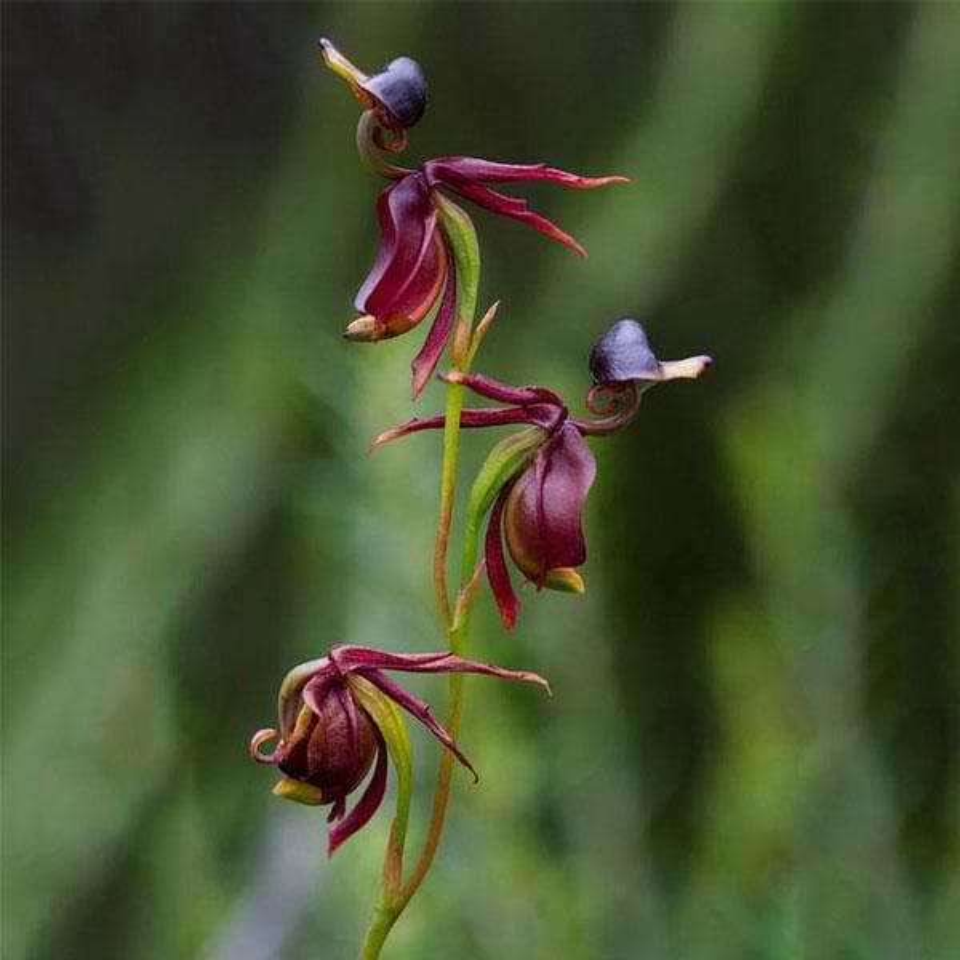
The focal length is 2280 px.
Q: Would you mind estimating how wide the maroon flower seen at (416, 216) is, in cm?
A: About 2.0cm
Q: Could you tell me how far apart the curled petal seen at (404, 260) and the dark red petal seen at (514, 173) really are, in cm?
A: About 0.8cm
Q: Find the distance between the dark red petal seen at (514, 173) and the camera. Measure in cm.
A: About 13.8cm
